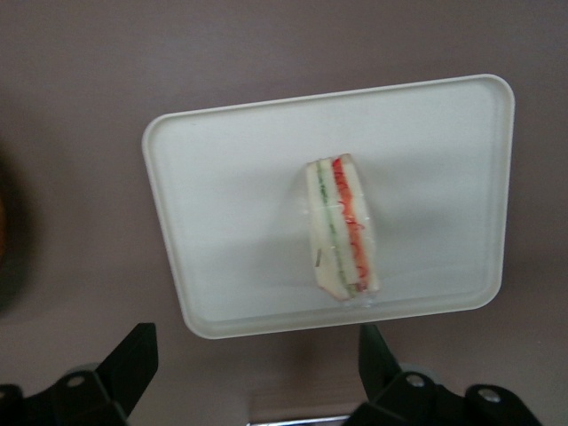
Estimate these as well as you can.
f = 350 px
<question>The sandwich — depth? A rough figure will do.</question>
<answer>33 cm</answer>
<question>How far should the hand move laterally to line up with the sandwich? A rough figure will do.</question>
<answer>7 cm to the right</answer>
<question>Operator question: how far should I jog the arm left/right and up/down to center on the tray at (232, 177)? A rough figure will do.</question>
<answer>5 cm to the left, then 6 cm up</answer>
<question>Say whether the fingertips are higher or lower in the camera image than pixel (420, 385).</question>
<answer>higher</answer>
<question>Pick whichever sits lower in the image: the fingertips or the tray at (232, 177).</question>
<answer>the fingertips</answer>
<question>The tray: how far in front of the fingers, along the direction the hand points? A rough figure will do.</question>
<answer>22 cm</answer>
